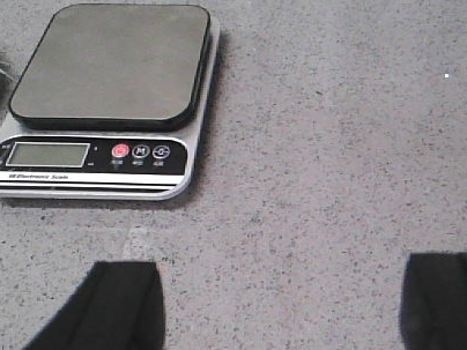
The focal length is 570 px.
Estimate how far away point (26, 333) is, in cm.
33.7
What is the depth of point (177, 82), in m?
0.429
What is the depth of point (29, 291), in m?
0.355
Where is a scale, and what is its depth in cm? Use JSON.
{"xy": [104, 121], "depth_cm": 40.7}
